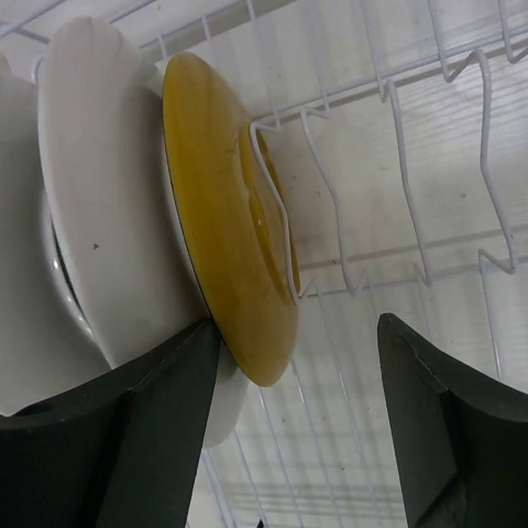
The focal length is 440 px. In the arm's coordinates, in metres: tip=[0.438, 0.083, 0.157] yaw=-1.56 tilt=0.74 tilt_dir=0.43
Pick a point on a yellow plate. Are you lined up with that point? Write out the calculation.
Yellow plate: pixel (227, 208)
Where the gripper would land, going straight down: (377, 257)
Error right in the picture ~ -0.021 m
Error up in the picture ~ 0.039 m
Picture right, in the arm's axes = (cos(yaw), sin(yaw)) = (cos(-1.56), sin(-1.56)) = (0.011, -1.000)
Picture up, in the arm's axes = (-sin(yaw), cos(yaw)) = (1.000, 0.011)
Move = error right * picture right + error up * picture up = -0.021 * (0.011, -1.000) + 0.039 * (1.000, 0.011) = (0.039, 0.021) m
New position = tip + move = (0.438, 0.083) + (0.039, 0.021) = (0.477, 0.104) m
Distance to move = sqrt(0.039**2 + 0.021**2) = 0.044 m
Lined up (within 0.02 m)? 0.044 >= 0.02, so no
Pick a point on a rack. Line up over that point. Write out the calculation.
Rack: pixel (315, 505)
Where the gripper would land, going straight down: (377, 257)
Error right in the picture ~ -0.048 m
Error up in the picture ~ -0.199 m
Picture right, in the arm's axes = (cos(yaw), sin(yaw)) = (cos(-1.56), sin(-1.56)) = (0.011, -1.000)
Picture up, in the arm's axes = (-sin(yaw), cos(yaw)) = (1.000, 0.011)
Move = error right * picture right + error up * picture up = -0.048 * (0.011, -1.000) + (-0.199) * (1.000, 0.011) = (-0.200, 0.046) m
New position = tip + move = (0.438, 0.083) + (-0.200, 0.046) = (0.238, 0.129) m
Distance to move = sqrt((-0.200)**2 + 0.046**2) = 0.205 m
Lined up before moving (within 0.02 m)? 0.205 >= 0.02, so no
